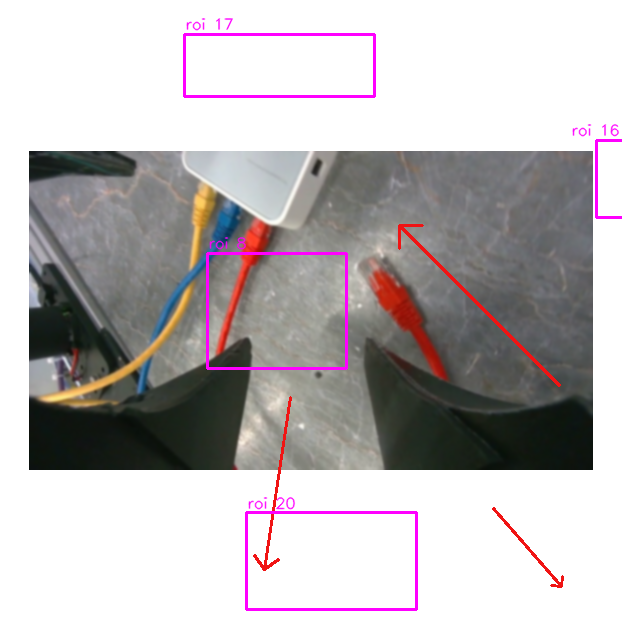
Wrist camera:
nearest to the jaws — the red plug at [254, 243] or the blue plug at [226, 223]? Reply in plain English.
The red plug.
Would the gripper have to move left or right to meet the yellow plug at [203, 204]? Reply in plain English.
Left, as far as I can tell.
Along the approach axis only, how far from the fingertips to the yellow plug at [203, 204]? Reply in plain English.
About 11.0 cm.
